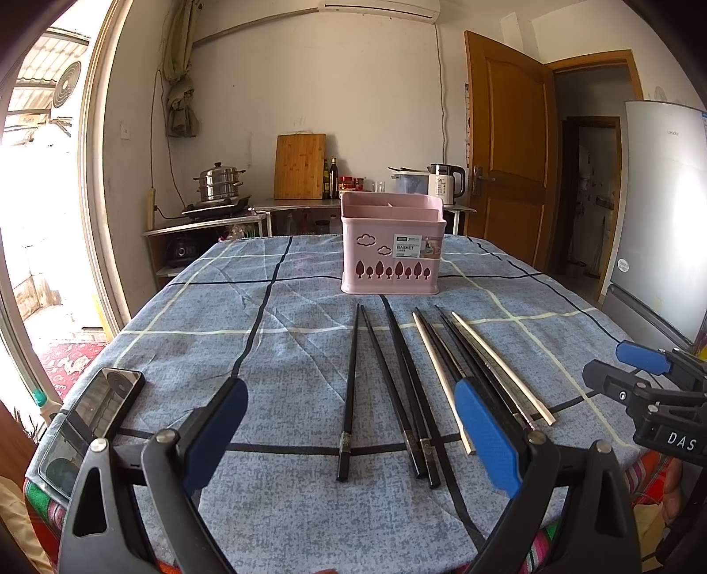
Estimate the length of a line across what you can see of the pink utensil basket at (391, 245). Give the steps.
Real size ~ 13.8 cm
Edges: (343, 243), (442, 243)
Apparent size = 442 - 343 = 99 px
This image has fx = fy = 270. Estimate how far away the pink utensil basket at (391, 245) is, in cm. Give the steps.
Depth = focal length * real size / apparent size = 270 * 13.8 / 99 = 37.6 cm
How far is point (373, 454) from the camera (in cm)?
16.2
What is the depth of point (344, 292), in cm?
39.7
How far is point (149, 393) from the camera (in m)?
0.19
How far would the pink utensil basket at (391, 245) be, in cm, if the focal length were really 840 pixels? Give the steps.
Depth = focal length * real size / apparent size = 840 * 13.8 / 99 = 117.1 cm
